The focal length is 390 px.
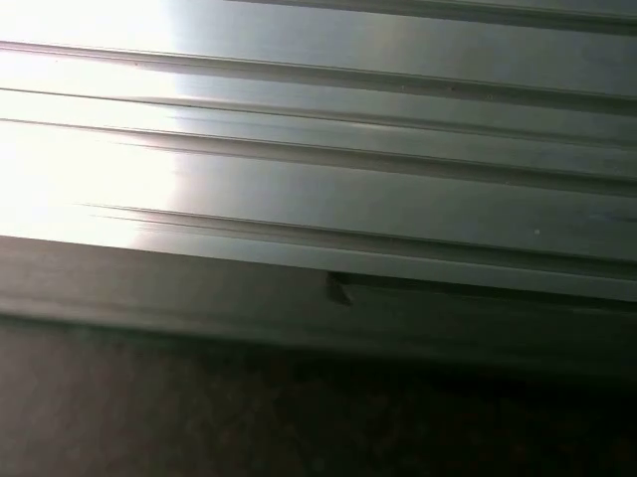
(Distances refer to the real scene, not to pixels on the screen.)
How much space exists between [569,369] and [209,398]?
15.2 centimetres

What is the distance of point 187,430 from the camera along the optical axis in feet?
0.545

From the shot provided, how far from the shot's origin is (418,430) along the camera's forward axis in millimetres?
163

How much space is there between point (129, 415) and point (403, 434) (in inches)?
4.60

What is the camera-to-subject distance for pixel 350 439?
0.535 ft

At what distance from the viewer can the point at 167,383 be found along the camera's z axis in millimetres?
168

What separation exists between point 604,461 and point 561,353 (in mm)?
46

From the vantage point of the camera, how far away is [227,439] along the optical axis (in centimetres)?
16.5

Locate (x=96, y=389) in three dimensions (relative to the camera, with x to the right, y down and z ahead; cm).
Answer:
(-9.7, 6.3, 16.9)

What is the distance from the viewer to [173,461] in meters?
0.165

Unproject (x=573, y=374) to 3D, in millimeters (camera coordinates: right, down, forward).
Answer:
(107, 55, 163)

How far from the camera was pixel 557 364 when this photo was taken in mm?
163

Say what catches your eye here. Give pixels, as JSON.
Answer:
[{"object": "case wall", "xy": [318, 149]}]

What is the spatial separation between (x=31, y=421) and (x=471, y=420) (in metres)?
0.189

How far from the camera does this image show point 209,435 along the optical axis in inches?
6.52
